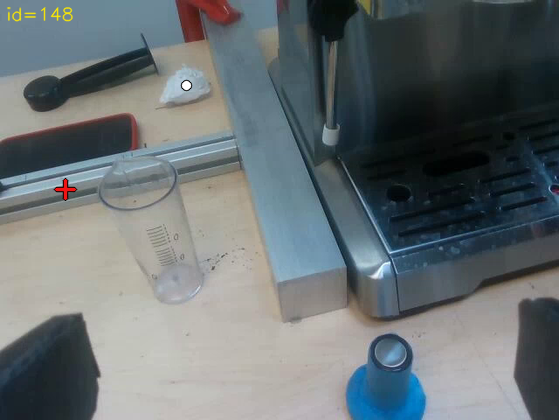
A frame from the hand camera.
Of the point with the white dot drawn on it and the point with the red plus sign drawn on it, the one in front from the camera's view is the point with the red plus sign drawn on it.
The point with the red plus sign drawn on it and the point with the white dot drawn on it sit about 0.189 metres from each other.
